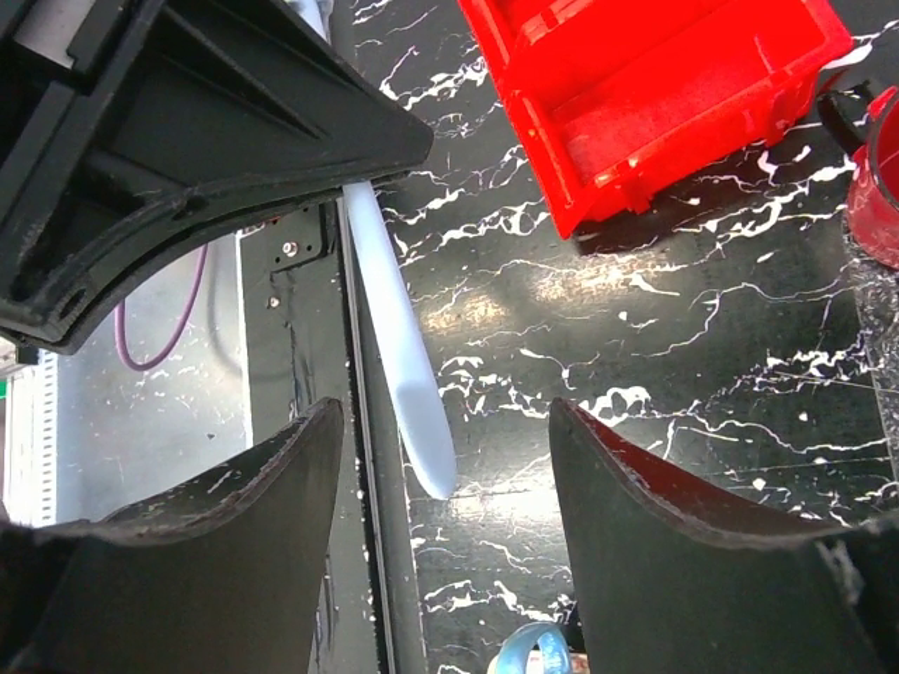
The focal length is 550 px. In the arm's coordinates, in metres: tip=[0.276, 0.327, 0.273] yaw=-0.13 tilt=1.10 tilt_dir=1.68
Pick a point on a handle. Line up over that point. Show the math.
Handle: pixel (847, 134)
Where the gripper would land: (616, 430)
Gap right in the image ≈ 0.145 m
Gap up in the image ≈ 0.161 m
Image right, in the arm's axes = (cos(yaw), sin(yaw)) = (cos(-0.13), sin(-0.13)) = (0.992, -0.130)
Image up, in the arm's axes = (-sin(yaw), cos(yaw)) = (0.130, 0.992)
Move = gap right × image right + gap up × image up = 0.145 × (0.992, -0.130) + 0.161 × (0.130, 0.992) = (0.165, 0.141) m
Target = tip + move = (0.276, 0.327) + (0.165, 0.141) = (0.441, 0.468) m
Distance to move = √(0.165² + 0.141²) = 0.217 m
Lined up to begin with (within 0.02 m)? 0.217 ≥ 0.02, so no
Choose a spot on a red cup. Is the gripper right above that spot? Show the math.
Red cup: pixel (865, 200)
Where the gripper would land: (616, 430)
Gap right in the image ≈ 0.143 m
Gap up in the image ≈ 0.111 m
Image right, in the arm's axes = (cos(yaw), sin(yaw)) = (cos(-0.13), sin(-0.13)) = (0.992, -0.130)
Image up, in the arm's axes = (-sin(yaw), cos(yaw)) = (0.130, 0.992)
Move = gap right × image right + gap up × image up = 0.143 × (0.992, -0.130) + 0.111 × (0.130, 0.992) = (0.156, 0.092) m
Target = tip + move = (0.276, 0.327) + (0.156, 0.092) = (0.432, 0.419) m
Distance to move = √(0.156² + 0.092²) = 0.181 m
Lined up (within 0.02 m)? 0.181 ≥ 0.02, so no
